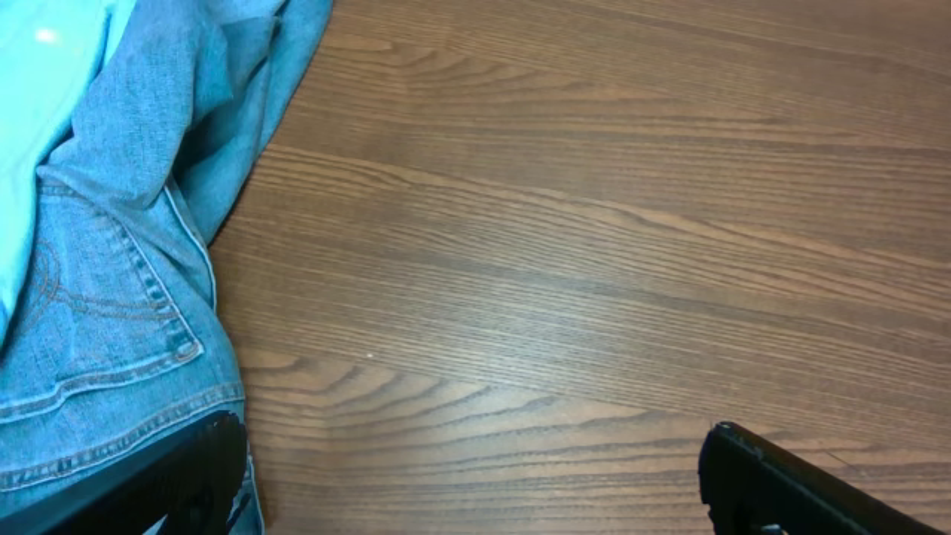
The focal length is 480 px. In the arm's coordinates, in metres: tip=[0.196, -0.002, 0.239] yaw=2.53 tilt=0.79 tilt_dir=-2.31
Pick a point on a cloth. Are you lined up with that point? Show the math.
Cloth: pixel (121, 366)
Going straight down, the gripper lands at: (429, 434)
Error right in the picture: about -0.187 m
Error up in the picture: about 0.036 m
Picture right, in the arm's axes = (cos(yaw), sin(yaw)) = (cos(2.53), sin(2.53)) = (-0.819, 0.574)
Picture up, in the arm's axes = (-sin(yaw), cos(yaw)) = (-0.574, -0.819)
Move = error right * picture right + error up * picture up = -0.187 * (-0.819, 0.574) + 0.036 * (-0.574, -0.819) = (0.132, -0.137) m
Target = tip + move = (0.196, -0.002) + (0.132, -0.137) = (0.328, -0.139) m
Length of the move = sqrt(0.132^2 + (-0.137)^2) = 0.190 m
Lined up (within 0.02 m)? 0.190 >= 0.02, so no
